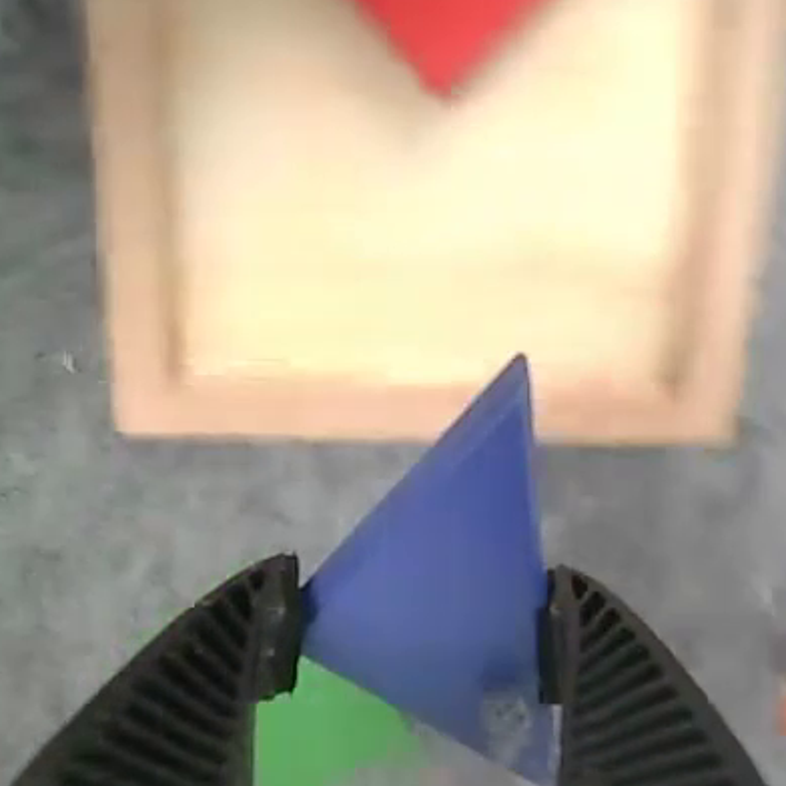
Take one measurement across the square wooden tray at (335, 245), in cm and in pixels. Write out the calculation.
Real span ≈ 12.5 cm
Edge pixels: (99, 204), (766, 204)
Span in pixels = 766 − 99 = 667 px
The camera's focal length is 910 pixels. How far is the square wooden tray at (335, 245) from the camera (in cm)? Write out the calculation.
Distance from the camera = focal length × real span / span in pixels = 910 × 12.5 / 667 = 17.1 cm
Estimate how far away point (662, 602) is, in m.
0.214
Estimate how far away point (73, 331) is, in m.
0.167
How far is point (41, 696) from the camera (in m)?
0.189
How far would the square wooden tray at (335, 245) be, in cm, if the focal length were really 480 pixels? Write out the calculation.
Distance from the camera = focal length × real span / span in pixels = 480 × 12.5 / 667 = 9.0 cm
